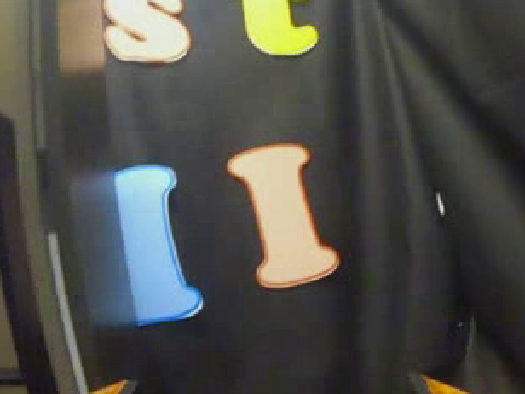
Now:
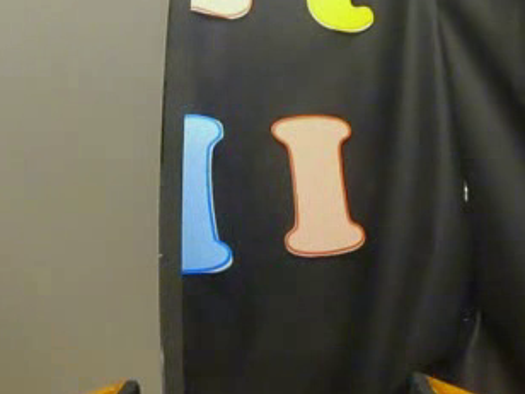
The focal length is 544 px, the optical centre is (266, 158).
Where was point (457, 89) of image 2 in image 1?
[412, 95]
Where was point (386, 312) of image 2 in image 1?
[374, 332]
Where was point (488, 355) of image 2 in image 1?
[489, 363]
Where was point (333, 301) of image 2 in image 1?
[317, 326]
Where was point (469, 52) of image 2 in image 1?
[417, 55]
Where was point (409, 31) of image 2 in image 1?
[358, 44]
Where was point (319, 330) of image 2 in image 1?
[307, 356]
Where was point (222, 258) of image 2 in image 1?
[192, 302]
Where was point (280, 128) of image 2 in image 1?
[235, 164]
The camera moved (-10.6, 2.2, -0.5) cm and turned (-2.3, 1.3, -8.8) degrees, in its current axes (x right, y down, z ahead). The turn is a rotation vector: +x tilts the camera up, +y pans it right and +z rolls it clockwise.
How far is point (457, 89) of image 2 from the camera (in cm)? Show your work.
In image 1: (412, 95)
Lens distortion: too large to triangulate
Depth ≈ 110.0 cm
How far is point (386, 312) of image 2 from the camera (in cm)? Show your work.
In image 1: (374, 332)
Lens distortion: too large to triangulate
Depth ≈ 103.8 cm
